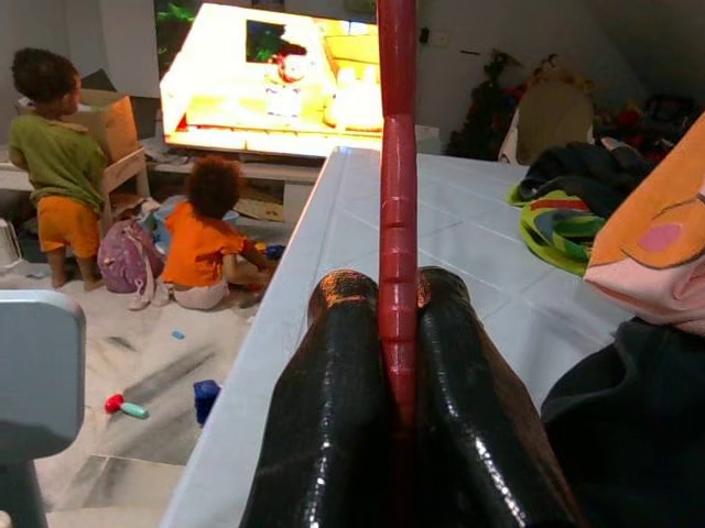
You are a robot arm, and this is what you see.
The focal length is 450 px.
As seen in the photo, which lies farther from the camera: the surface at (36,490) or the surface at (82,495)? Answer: the surface at (82,495)
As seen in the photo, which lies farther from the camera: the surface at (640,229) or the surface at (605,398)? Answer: the surface at (640,229)
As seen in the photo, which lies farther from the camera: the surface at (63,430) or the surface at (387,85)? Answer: the surface at (63,430)
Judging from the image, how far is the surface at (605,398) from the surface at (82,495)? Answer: 108.9 centimeters
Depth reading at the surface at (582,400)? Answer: 18.5 centimeters
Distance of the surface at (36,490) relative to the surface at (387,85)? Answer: 62.3 centimeters
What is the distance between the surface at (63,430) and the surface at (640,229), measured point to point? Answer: 54.8 centimeters
